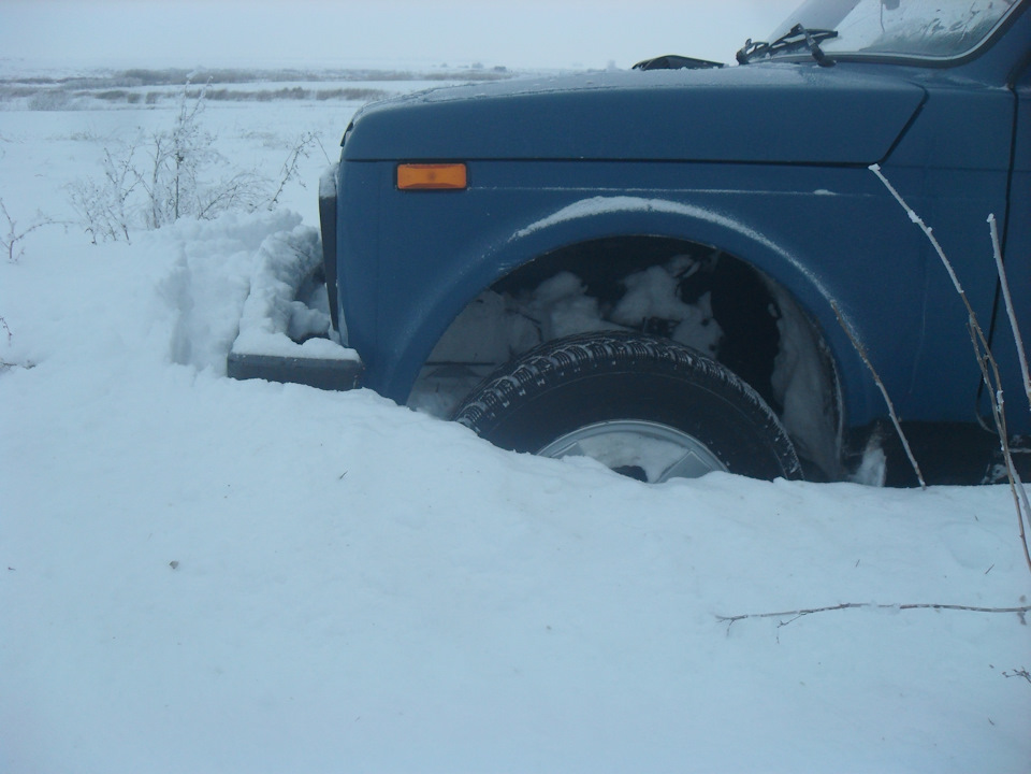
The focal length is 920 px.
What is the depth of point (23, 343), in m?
1.74
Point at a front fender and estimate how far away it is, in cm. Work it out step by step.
Position in the image: (613, 225)
Endpoints: (403, 311), (807, 263)
Size in pixels = √((807 − 403)² + (311 − 263)²) = 407 px
Physical size ≈ 65.4 cm
Distance = focal length × physical size / size in pixels = 920 × 65.4 / 407 = 147.8 cm
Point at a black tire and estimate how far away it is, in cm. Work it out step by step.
Position in the image: (632, 402)
Endpoints: (474, 389), (783, 428)
Size in pixels = √((783 − 474)² + (428 − 389)²) = 311 px
Physical size ≈ 53.2 cm
Distance = focal length × physical size / size in pixels = 920 × 53.2 / 311 = 157.4 cm
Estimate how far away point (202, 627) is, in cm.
125.7
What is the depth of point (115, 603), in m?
1.29
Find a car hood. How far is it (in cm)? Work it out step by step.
Position in the image: (649, 118)
Endpoints: (352, 127), (915, 110)
Size in pixels = √((915 − 352)² + (127 − 110)²) = 563 px
Physical size ≈ 89.3 cm
Distance = focal length × physical size / size in pixels = 920 × 89.3 / 563 = 145.9 cm
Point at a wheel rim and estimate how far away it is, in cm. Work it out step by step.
Position in the image: (638, 449)
Endpoints: (543, 447), (726, 467)
Size in pixels = √((726 − 543)² + (467 − 447)²) = 184 px
Physical size ≈ 31.9 cm
Distance = focal length × physical size / size in pixels = 920 × 31.9 / 184 = 159.5 cm
